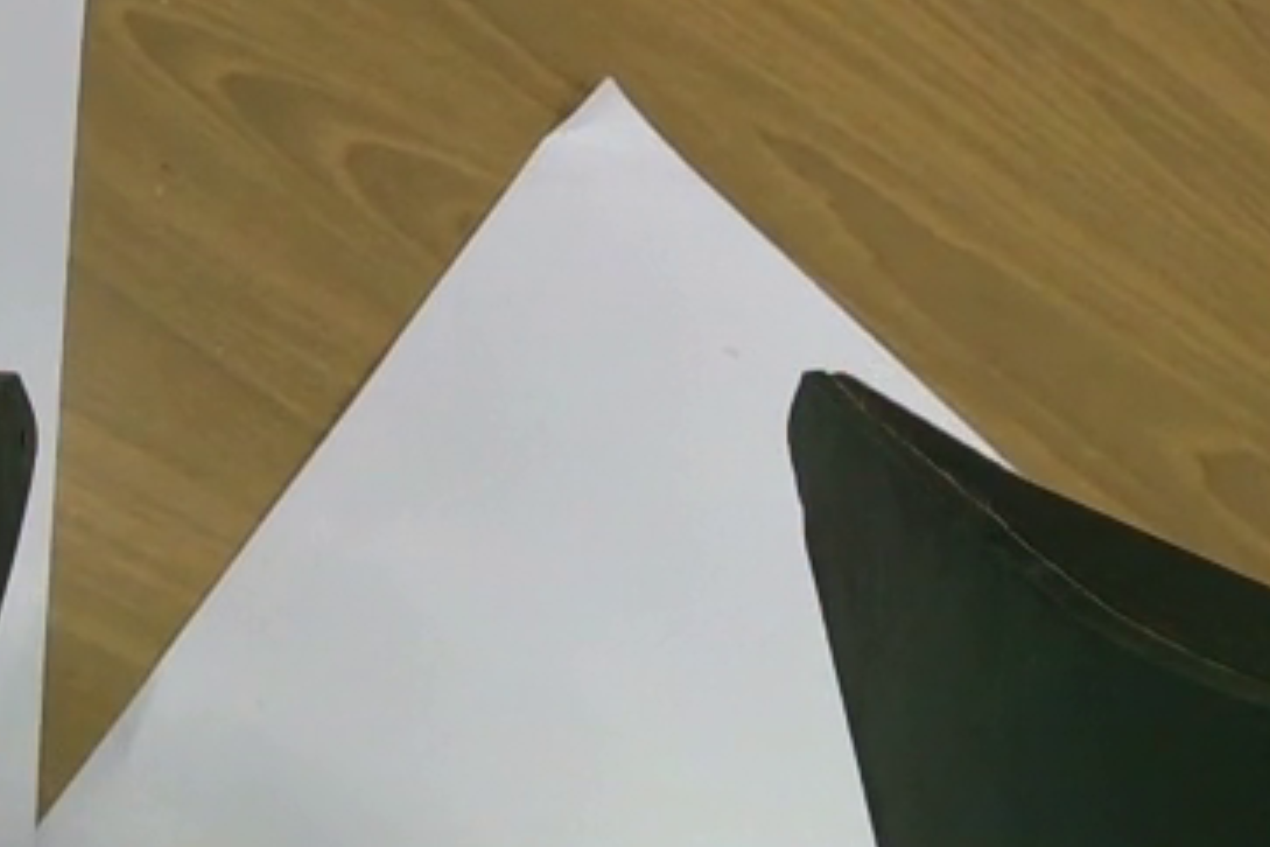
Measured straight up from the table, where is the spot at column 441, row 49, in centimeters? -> 0.0 cm
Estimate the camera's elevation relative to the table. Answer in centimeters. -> 31.8 cm
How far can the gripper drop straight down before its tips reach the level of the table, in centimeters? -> 17.8 cm
